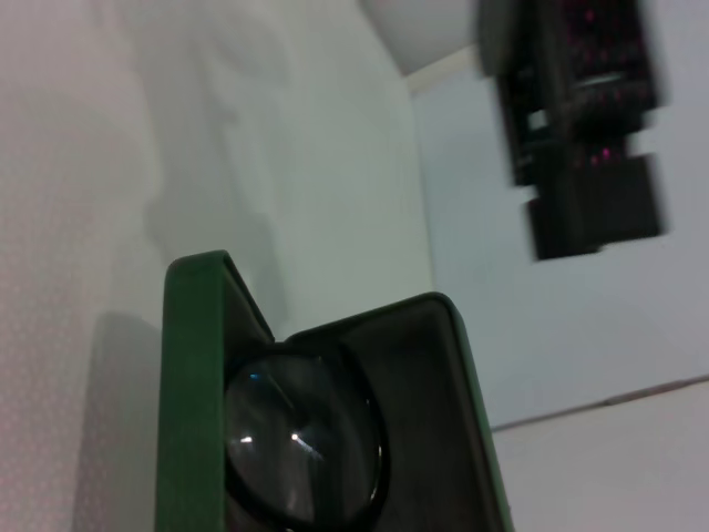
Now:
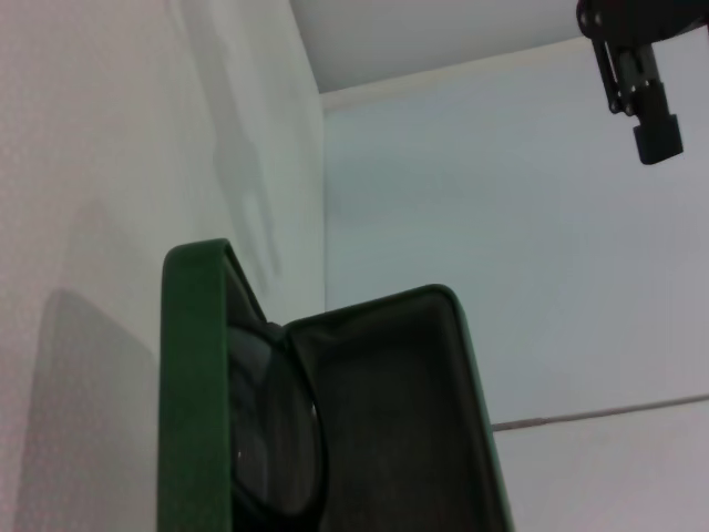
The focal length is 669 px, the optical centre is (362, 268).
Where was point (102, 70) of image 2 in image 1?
[112, 128]
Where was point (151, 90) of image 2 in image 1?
[176, 133]
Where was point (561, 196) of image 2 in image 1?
[674, 142]
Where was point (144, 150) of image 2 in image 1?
[173, 193]
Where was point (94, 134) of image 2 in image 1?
[109, 192]
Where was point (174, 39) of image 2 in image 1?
[201, 76]
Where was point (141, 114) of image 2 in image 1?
[165, 160]
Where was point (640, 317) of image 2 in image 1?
out of view
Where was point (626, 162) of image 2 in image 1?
out of view
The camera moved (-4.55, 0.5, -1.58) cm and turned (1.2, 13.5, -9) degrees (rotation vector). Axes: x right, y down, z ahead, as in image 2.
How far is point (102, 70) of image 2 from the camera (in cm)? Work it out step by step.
Match in image 1: (112, 128)
Lens distortion: small
Without the rotation = (112, 128) rotated by (-1.2, -13.5, 9) degrees = (-58, 71)
Disparity in x = -58 - 102 = -160 px
Pixels from centre = -58 - 362 = -420 px
Depth = (focal length · move right - pixels from centre · move ahead) / disparity = (669 · (-4.55) - (-420) · (-1.58)) / (-160) = (-3043.95 - 663.6) / (-160) = -3707.55 / (-160) = 23.2 cm
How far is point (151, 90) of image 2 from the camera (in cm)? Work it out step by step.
Match in image 1: (176, 133)
Lens distortion: small
Without the rotation = (176, 133) rotated by (-1.2, -13.5, 9) degrees = (19, 92)
Disparity in x = 19 - 151 = -132 px
Pixels from centre = 19 - 362 = -343 px
Depth = (focal length · move right - pixels from centre · move ahead) / disparity = (669 · (-4.55) - (-343) · (-1.58)) / (-132) = (-3043.95 - 541.94) / (-132) = -3585.89 / (-132) = 27.2 cm
